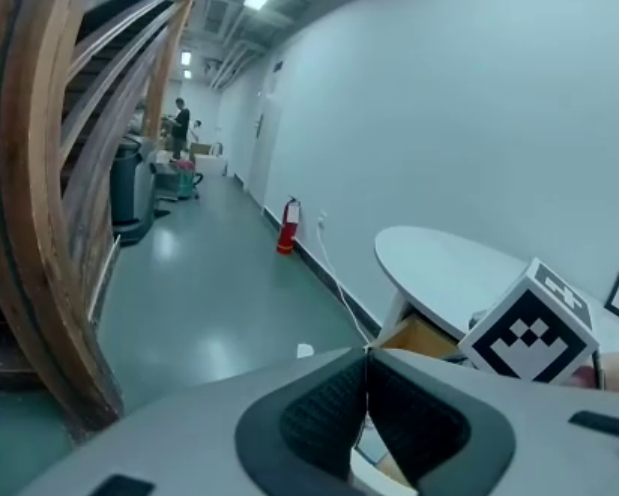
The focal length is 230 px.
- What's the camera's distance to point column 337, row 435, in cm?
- 8 centimetres
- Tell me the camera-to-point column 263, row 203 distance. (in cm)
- 283 centimetres
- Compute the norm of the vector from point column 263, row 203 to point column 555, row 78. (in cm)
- 282 centimetres
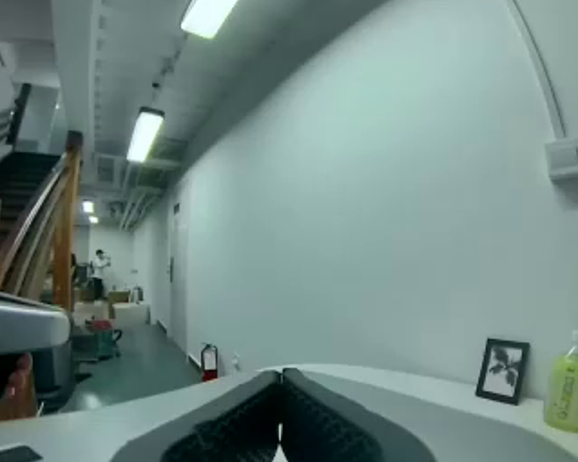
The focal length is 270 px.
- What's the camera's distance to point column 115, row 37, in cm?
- 153 centimetres
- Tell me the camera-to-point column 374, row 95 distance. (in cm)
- 103 centimetres
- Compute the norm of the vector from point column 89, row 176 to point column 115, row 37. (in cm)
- 296 centimetres
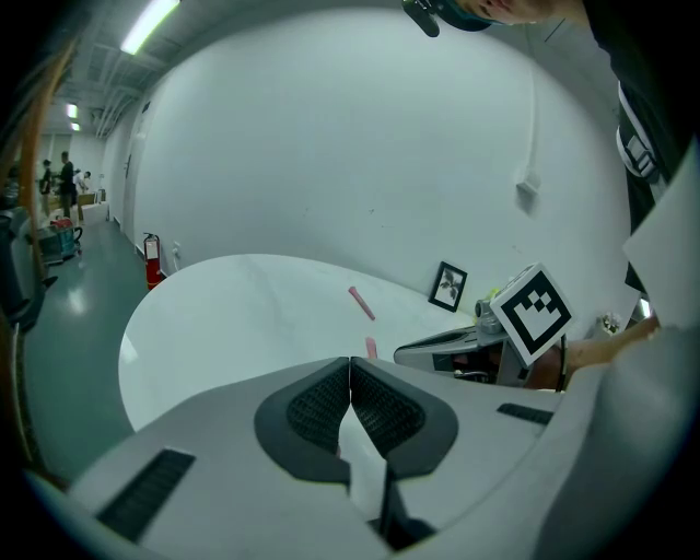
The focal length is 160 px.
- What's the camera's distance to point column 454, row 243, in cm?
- 54 centimetres
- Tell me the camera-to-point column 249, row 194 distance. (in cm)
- 65 centimetres
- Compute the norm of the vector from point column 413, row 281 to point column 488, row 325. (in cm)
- 49 centimetres
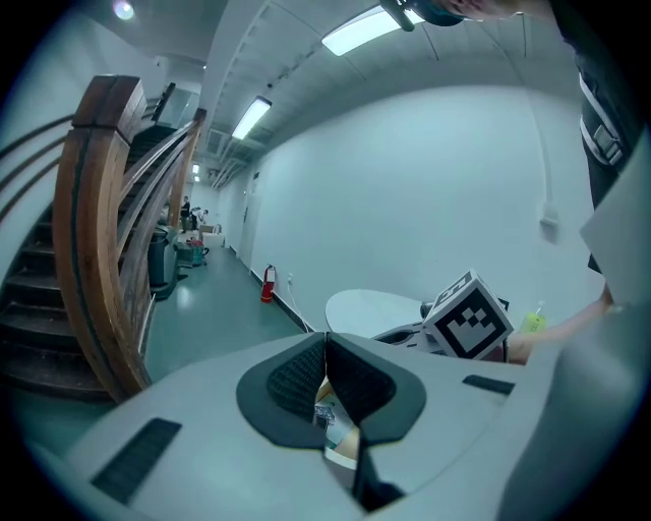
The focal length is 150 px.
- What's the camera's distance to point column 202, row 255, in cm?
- 239 centimetres
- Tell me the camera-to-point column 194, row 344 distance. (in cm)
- 91 centimetres
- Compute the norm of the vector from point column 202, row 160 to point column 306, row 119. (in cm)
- 370 centimetres
